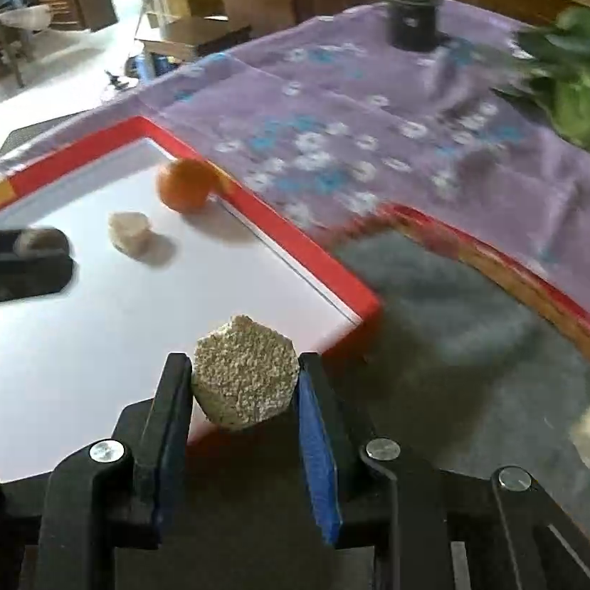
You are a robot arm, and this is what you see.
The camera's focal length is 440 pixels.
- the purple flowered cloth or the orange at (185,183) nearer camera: the orange
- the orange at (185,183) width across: 39 millimeters
